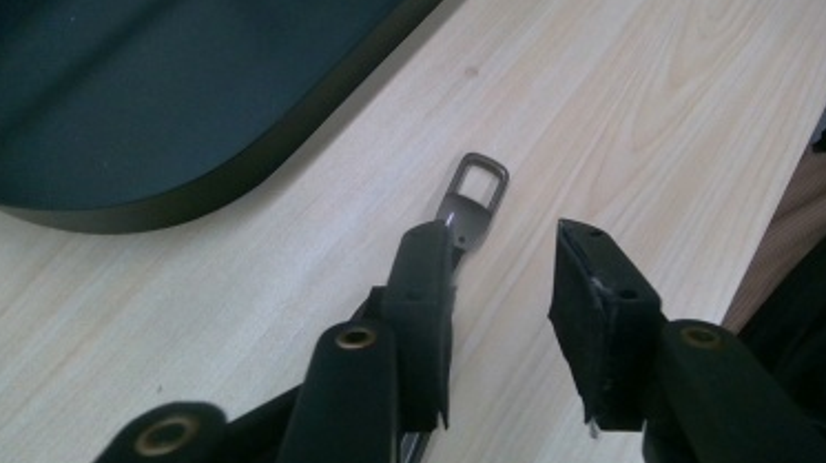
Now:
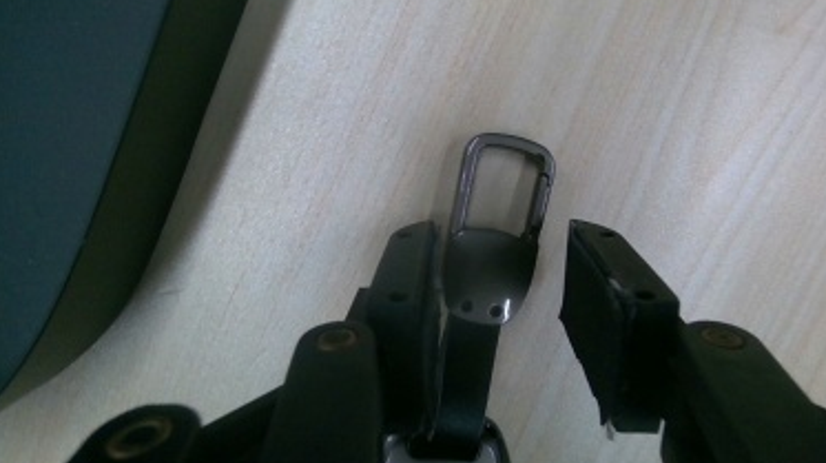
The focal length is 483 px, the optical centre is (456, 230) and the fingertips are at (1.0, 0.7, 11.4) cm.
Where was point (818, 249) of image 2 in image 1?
[672, 256]
